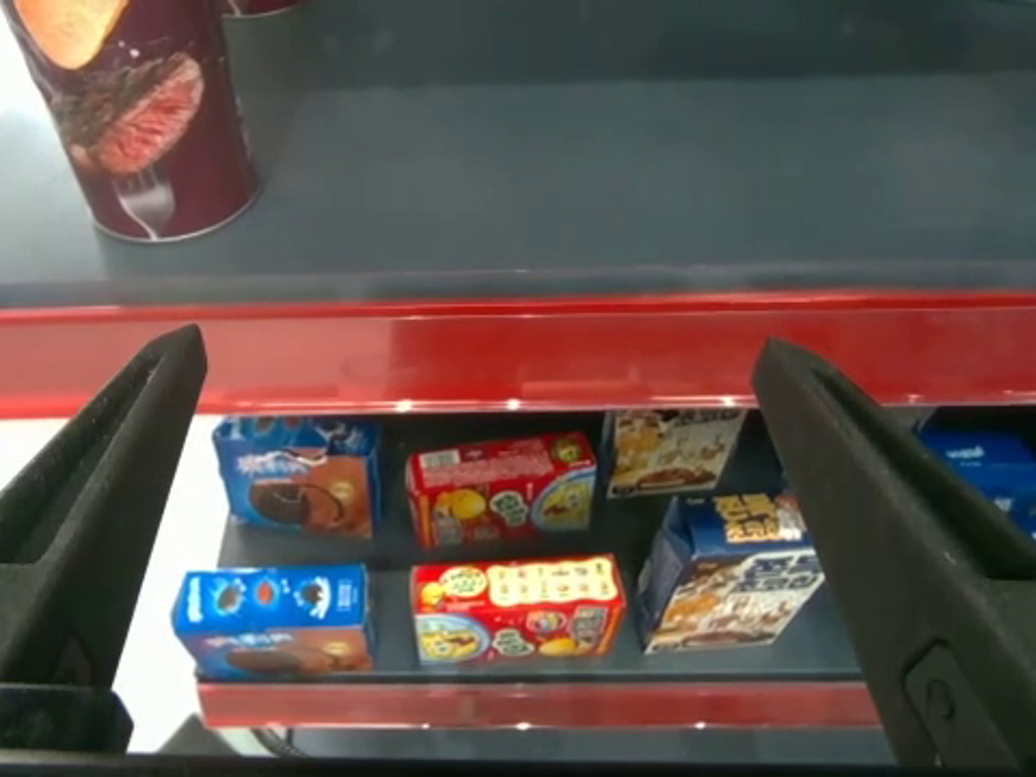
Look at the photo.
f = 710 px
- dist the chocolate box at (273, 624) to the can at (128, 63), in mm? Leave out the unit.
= 357
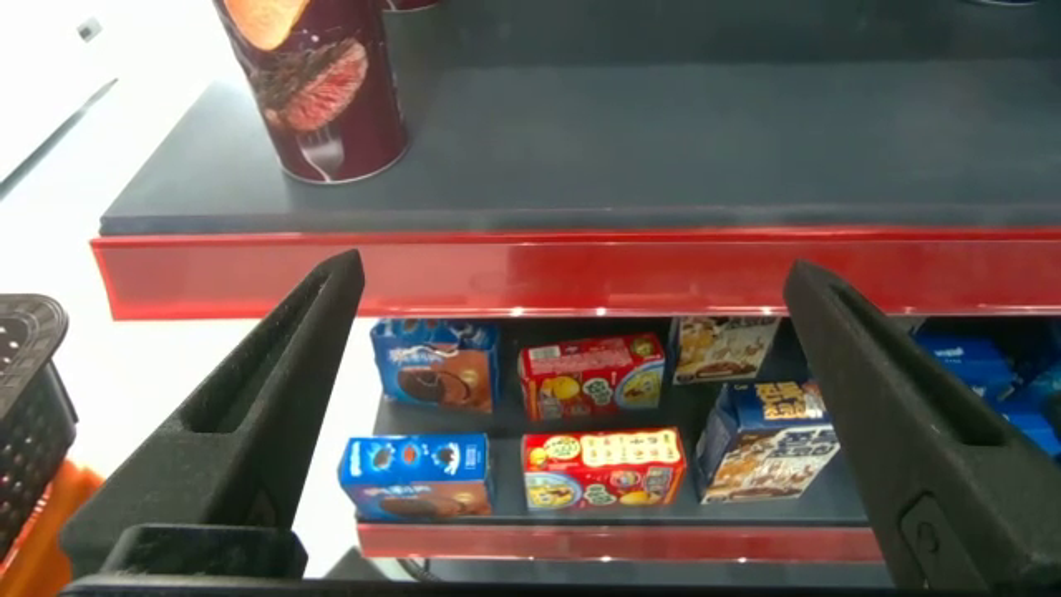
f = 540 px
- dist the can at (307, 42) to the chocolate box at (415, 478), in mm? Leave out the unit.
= 359
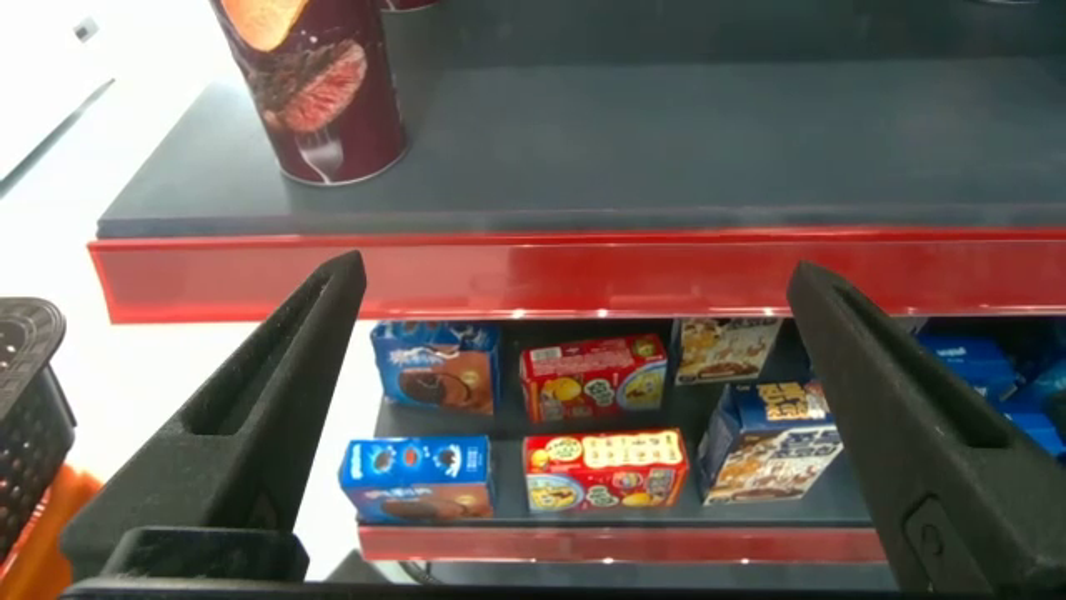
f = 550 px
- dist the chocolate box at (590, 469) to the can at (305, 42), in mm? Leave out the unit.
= 383
